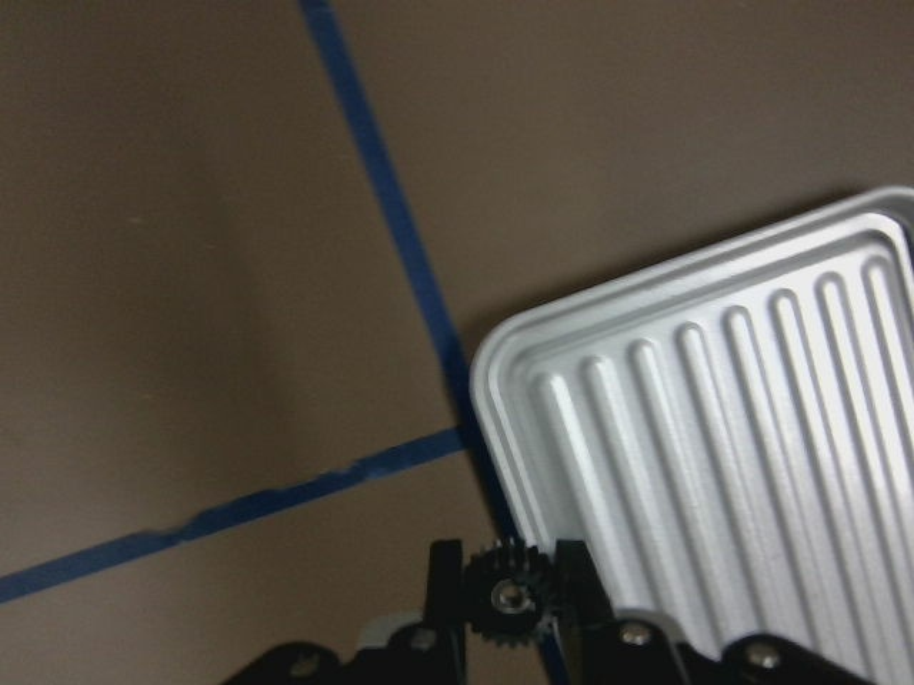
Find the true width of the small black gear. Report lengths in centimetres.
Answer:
Around 2 cm
